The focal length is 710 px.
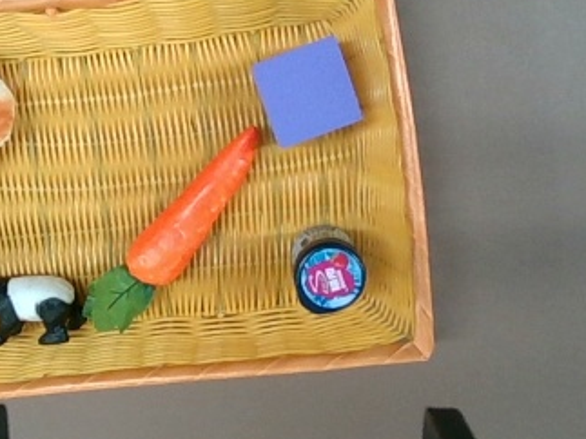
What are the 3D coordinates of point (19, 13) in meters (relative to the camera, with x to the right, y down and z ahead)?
(-0.190, -0.143, 0.471)

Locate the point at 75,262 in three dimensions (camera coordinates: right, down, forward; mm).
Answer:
(-172, 33, 548)

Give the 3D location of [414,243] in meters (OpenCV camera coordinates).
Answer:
(0.083, 0.016, 0.491)

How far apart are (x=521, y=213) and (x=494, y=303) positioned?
0.075 meters

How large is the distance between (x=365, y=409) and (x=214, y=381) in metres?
0.124

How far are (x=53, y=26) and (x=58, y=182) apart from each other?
0.121 meters

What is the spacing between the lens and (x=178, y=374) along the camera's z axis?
50.3 cm

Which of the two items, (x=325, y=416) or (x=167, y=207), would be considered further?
(x=325, y=416)

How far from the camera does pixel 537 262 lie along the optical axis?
0.567 meters

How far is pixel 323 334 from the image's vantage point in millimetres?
532

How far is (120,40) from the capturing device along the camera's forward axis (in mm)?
515

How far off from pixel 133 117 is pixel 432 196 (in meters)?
0.240

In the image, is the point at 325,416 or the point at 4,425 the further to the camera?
the point at 325,416

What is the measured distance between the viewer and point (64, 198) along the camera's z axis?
541 millimetres

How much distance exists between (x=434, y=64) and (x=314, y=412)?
0.963ft

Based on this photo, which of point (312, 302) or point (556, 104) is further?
point (556, 104)

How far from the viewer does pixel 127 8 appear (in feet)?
1.562

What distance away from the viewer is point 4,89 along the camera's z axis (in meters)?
0.498

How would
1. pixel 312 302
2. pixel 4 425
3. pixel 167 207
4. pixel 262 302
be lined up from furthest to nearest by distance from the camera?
pixel 262 302
pixel 167 207
pixel 312 302
pixel 4 425

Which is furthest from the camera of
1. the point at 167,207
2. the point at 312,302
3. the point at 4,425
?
the point at 167,207

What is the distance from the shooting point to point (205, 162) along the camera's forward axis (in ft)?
1.772

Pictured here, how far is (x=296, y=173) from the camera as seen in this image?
0.539 metres

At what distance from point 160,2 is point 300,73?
109mm
